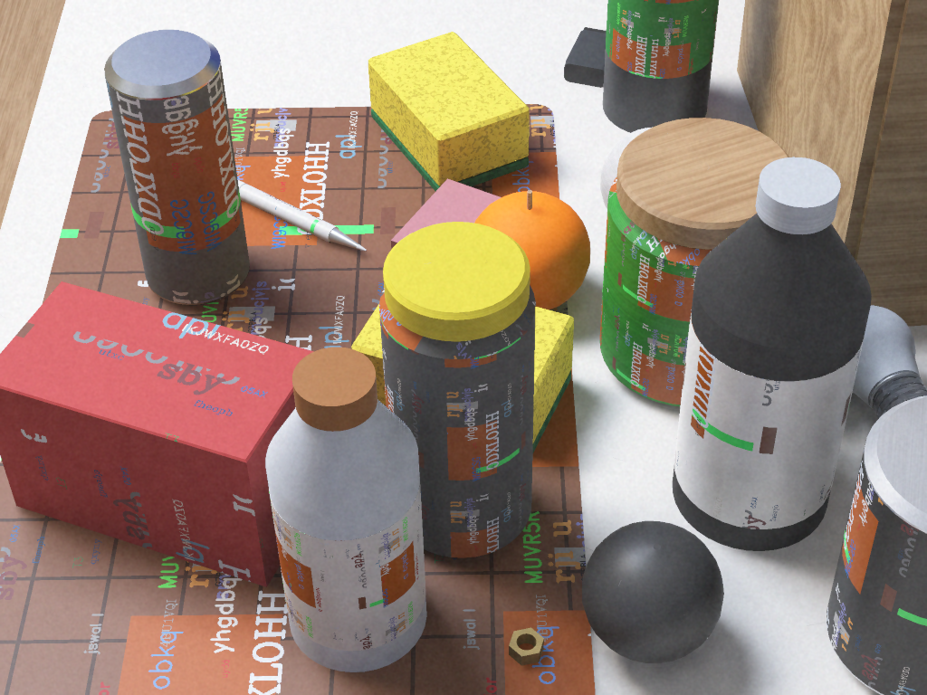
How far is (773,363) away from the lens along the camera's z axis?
24.85 inches

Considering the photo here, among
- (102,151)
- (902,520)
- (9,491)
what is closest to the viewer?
(902,520)

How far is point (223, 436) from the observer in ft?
2.14

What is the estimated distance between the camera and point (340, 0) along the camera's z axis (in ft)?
3.37

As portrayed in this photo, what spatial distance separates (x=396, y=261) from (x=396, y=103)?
0.28m

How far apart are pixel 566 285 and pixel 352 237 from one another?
132 mm

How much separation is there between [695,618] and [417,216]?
0.959 ft

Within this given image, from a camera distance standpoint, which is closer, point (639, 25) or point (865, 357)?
point (865, 357)

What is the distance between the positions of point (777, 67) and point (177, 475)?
1.325ft

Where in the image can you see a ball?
[653, 592]

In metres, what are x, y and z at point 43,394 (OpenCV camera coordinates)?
(-0.172, 0.019, 0.670)

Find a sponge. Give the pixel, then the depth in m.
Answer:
(449, 111), 0.872 m

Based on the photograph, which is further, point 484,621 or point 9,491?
point 9,491

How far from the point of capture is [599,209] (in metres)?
0.88

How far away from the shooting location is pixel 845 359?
25.23 inches

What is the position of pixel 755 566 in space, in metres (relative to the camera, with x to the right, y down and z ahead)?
(0.125, 0.094, 0.705)

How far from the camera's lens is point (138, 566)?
0.71 meters

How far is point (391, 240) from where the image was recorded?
830 mm

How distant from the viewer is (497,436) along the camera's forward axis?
65.4 centimetres
